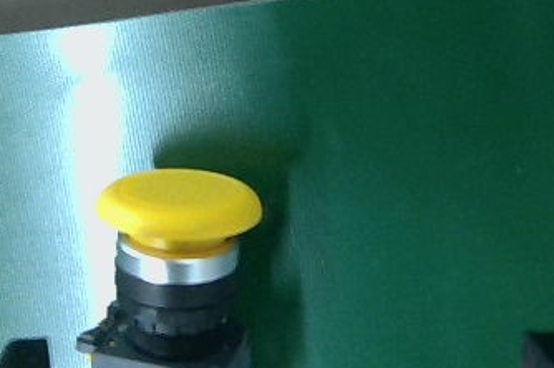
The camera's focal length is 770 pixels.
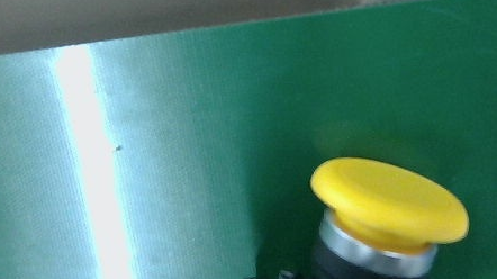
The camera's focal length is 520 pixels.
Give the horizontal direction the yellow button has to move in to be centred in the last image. Left
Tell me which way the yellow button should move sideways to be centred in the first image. Right
